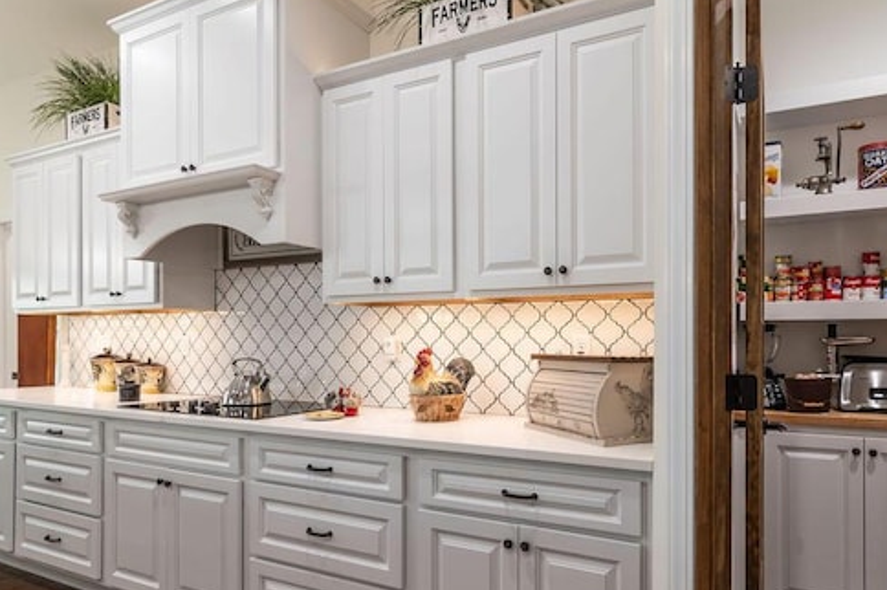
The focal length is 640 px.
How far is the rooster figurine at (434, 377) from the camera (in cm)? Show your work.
Endpoints: (409, 389), (463, 389)
Actual size ≈ 21.3 cm
Apparent size = 463 - 409 = 54 px
Distance from the camera = focal length * actual size / apparent size = 640 * 21.3 / 54 = 252.4 cm
